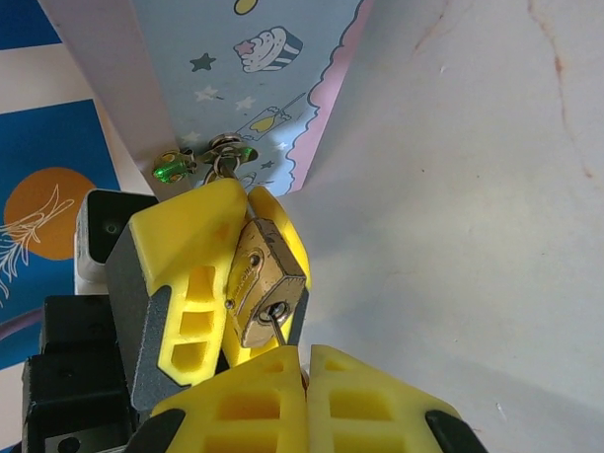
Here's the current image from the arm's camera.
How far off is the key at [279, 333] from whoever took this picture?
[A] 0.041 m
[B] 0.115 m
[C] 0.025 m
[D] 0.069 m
[B] 0.115 m
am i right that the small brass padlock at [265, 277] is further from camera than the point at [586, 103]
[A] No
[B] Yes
[B] Yes
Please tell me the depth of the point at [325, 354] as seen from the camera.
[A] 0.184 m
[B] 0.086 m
[B] 0.086 m
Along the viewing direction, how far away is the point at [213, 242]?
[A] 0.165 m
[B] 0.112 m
[B] 0.112 m
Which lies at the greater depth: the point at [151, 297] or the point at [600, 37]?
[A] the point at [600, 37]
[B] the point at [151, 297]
[B] the point at [151, 297]
